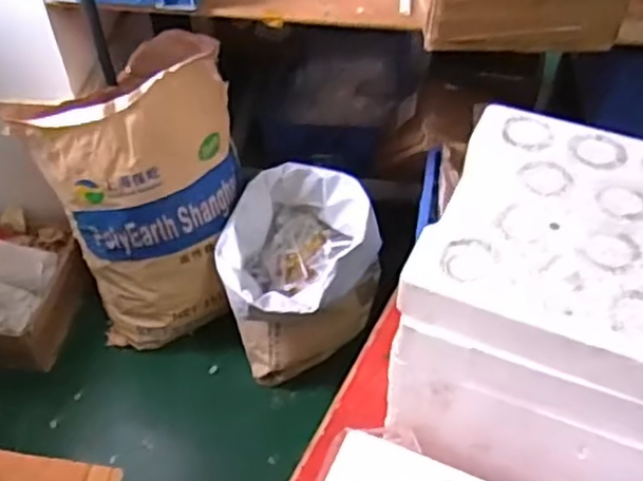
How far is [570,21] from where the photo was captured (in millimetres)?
1146

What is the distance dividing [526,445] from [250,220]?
0.946m

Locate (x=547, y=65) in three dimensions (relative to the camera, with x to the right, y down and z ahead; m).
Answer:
(0.582, -0.449, 1.889)

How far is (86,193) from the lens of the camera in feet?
4.473

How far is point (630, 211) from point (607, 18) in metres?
0.591

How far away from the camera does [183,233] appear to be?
4.824 ft

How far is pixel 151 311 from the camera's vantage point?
5.193 ft

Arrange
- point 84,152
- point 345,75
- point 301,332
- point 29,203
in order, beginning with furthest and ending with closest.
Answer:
1. point 345,75
2. point 29,203
3. point 301,332
4. point 84,152

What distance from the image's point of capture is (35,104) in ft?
4.442

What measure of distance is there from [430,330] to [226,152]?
36.66 inches

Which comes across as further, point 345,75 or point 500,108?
point 345,75

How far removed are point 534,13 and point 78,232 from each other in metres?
0.963

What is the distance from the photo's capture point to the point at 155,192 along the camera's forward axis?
138.1cm

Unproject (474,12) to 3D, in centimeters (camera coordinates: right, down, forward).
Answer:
(23.9, -35.8, 114.7)

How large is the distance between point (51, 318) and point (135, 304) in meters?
0.208

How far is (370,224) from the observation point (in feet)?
4.773

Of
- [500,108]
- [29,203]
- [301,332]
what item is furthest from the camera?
[29,203]

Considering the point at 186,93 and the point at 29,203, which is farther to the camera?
the point at 29,203

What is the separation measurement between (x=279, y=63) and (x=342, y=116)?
23.7 centimetres

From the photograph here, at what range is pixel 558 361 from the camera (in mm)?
594

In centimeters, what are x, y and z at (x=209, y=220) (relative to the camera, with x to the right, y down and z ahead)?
(-23.3, -4.0, 147.1)

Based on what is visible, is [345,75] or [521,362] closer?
[521,362]

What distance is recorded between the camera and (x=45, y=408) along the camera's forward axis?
5.185 ft
